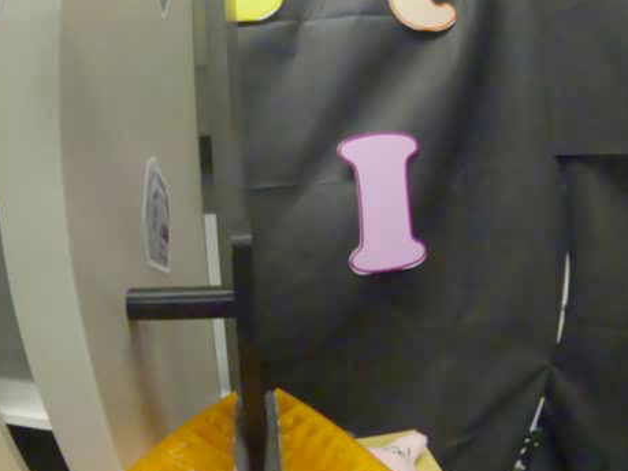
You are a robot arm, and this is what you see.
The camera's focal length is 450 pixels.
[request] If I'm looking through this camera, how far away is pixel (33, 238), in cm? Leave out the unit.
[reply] 10.1
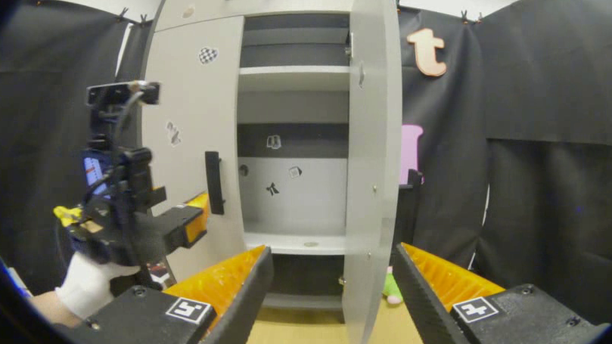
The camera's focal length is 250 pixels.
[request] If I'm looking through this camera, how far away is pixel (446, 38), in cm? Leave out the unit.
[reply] 90.5
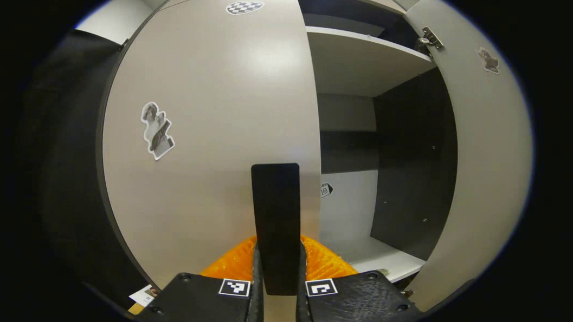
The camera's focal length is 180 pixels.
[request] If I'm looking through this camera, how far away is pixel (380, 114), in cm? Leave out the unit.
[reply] 39.5
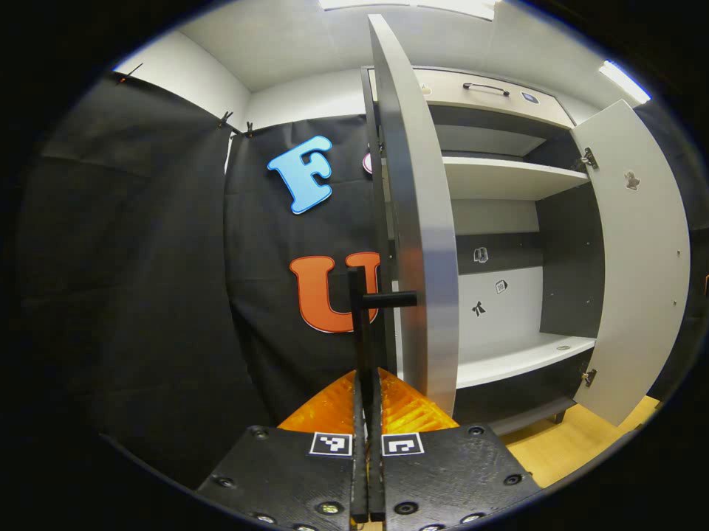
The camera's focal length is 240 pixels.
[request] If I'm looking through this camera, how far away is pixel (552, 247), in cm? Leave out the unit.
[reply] 49.2
